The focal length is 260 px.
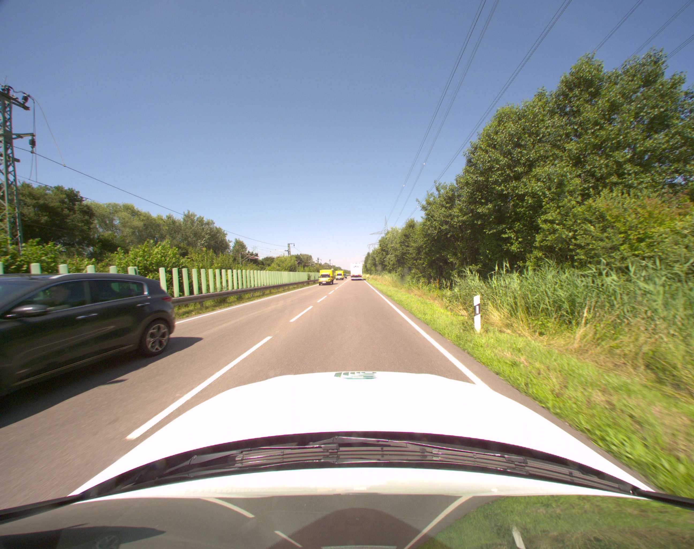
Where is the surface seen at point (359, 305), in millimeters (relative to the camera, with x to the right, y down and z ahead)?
(388, 1551, 12474)

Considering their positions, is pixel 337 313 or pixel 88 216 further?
pixel 88 216

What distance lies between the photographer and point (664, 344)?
371cm

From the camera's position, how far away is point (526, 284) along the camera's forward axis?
7.49 meters

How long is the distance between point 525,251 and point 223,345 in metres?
10.9

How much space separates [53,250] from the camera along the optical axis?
9.61m

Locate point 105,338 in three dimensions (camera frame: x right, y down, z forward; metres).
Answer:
(-3.90, 1.03, 4.11)

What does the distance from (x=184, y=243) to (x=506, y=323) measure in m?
72.6

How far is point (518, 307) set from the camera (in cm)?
697

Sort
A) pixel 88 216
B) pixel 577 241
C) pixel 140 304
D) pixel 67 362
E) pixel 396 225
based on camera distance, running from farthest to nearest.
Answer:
pixel 88 216 → pixel 396 225 → pixel 577 241 → pixel 140 304 → pixel 67 362

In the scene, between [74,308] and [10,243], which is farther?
[10,243]

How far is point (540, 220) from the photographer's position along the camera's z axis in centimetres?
887

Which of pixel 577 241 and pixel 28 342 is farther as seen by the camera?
pixel 577 241

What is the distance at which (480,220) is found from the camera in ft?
42.5

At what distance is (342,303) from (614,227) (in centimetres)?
1044

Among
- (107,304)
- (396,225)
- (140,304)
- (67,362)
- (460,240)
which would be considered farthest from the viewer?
(396,225)

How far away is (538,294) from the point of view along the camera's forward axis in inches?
270

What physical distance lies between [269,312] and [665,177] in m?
13.9

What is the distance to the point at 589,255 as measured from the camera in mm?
7401

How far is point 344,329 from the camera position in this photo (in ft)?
23.5

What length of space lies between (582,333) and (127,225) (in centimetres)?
6591

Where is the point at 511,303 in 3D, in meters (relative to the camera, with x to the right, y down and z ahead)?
(4.02, 0.75, 6.54)

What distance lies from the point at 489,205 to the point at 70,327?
43.3 feet
